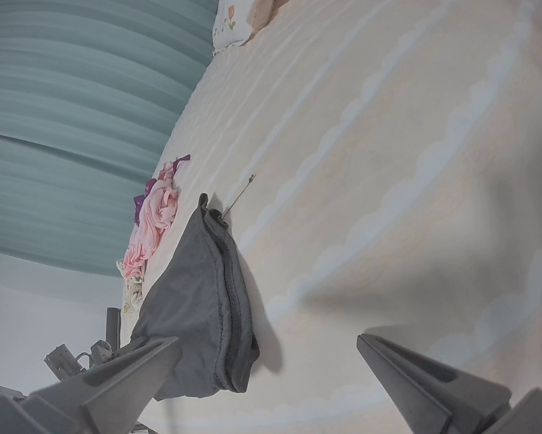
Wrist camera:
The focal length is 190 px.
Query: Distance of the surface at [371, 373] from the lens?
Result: 0.073 m.
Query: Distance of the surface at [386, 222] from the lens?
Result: 0.097 m.
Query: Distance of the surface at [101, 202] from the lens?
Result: 1.492 m.
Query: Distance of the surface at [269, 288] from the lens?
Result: 0.147 m.
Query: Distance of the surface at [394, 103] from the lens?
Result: 0.112 m.
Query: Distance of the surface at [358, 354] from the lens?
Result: 0.082 m.
